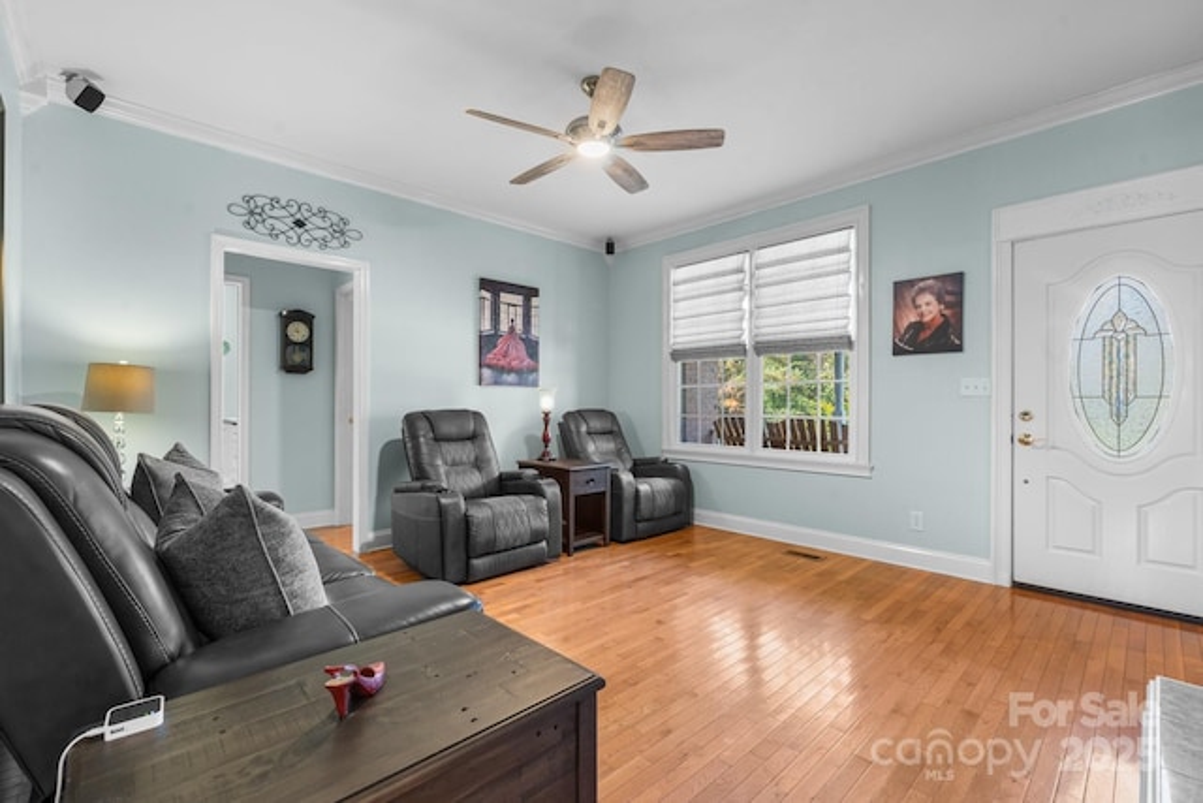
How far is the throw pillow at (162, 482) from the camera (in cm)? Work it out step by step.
Opposite edges: (144, 513), (216, 472)
Actual size ≈ 28.3 cm
Size in pixels = √((216 - 144)² + (513 - 472)²) = 83 px
Focal length ≈ 550 px
Depth = focal length × actual size / size in pixels = 550 × 28.3 / 83 = 187.5 cm
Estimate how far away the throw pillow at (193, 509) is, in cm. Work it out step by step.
Opposite edges: (185, 475), (157, 550)
Actual size ≈ 22.0 cm
Size in pixels = √((185 - 157)² + (550 - 475)²) = 80 px
Depth = focal length × actual size / size in pixels = 550 × 22.0 / 80 = 151.2 cm
